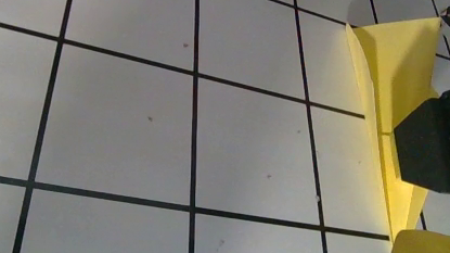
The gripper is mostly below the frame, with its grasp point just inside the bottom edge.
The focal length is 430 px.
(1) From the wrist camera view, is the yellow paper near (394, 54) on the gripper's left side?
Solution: no
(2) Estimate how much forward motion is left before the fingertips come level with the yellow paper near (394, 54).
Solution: roughly 26.9 cm
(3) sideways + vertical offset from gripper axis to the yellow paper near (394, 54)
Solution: 18.5 cm to the right; 5.7 cm down
